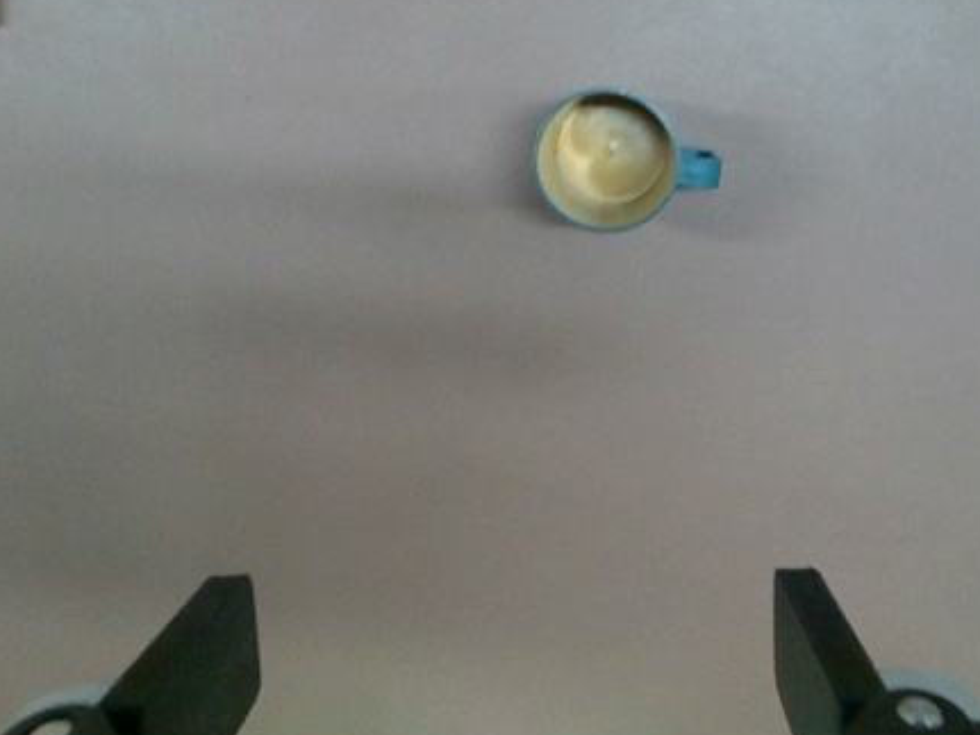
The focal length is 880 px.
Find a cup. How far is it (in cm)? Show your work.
Location: (610, 162)
Opposite edges: (573, 222), (663, 113)
Size in the image = sqrt((663 - 573)^2 + (222 - 113)^2) = 141 px
True size: about 9.1 cm
Depth = focal length * true size / size in the image = 880 * 9.1 / 141 = 56.8 cm
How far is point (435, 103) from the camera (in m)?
0.588
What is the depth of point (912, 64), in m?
0.557
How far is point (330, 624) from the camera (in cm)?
66.7
